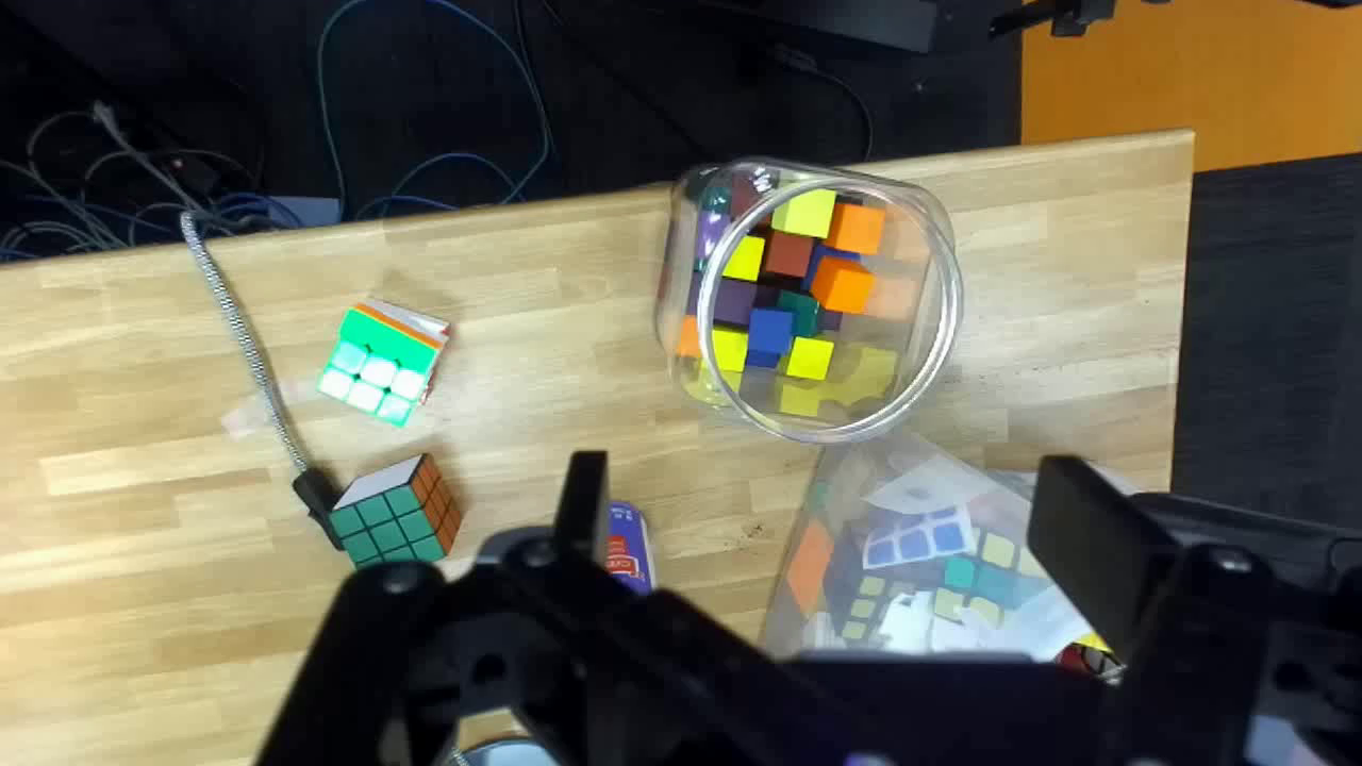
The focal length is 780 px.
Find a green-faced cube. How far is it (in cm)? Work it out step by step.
Location: (395, 517)
Edge pixels: (343, 545), (449, 494)
Span in the image = √((449 - 343)² + (545 - 494)²) = 118 px
Actual span ≈ 7.1 cm
Depth = focal length × actual span / span in the image = 780 × 7.1 / 118 = 46.9 cm
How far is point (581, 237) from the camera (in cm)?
50.6
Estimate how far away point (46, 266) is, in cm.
47.9
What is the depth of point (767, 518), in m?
0.57
